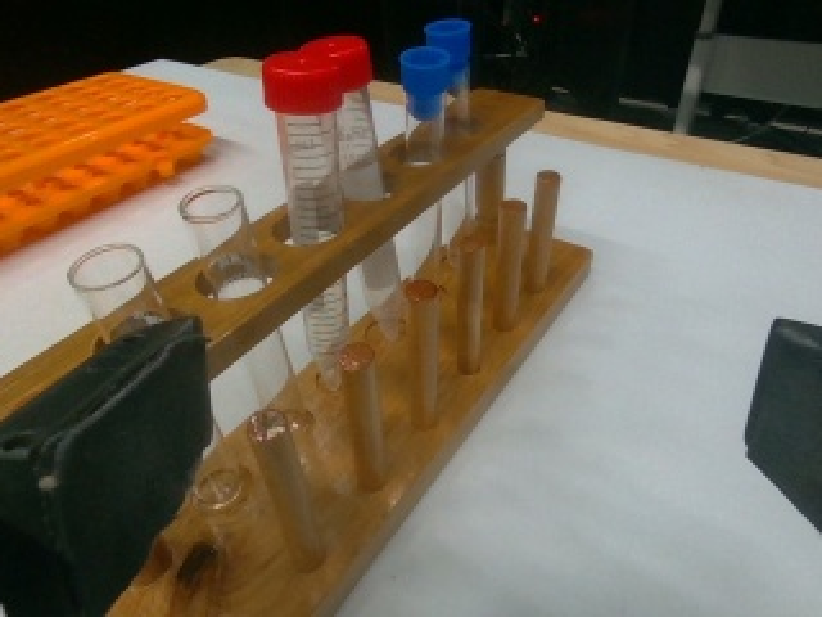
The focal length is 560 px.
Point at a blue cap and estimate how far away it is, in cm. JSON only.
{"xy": [445, 32], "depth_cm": 19.5}
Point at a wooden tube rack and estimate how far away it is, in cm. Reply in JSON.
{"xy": [263, 587], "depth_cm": 15.8}
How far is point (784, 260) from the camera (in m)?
0.289
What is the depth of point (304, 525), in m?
0.145
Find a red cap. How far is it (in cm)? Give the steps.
Position in the image: (301, 78)
Endpoints: (263, 83), (340, 83)
Apparent size = 340 − 263 = 77 px
Actual size ≈ 2.0 cm
Distance = focal length × actual size / apparent size = 560 × 2.0 / 77 = 14.5 cm
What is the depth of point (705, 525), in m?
0.178
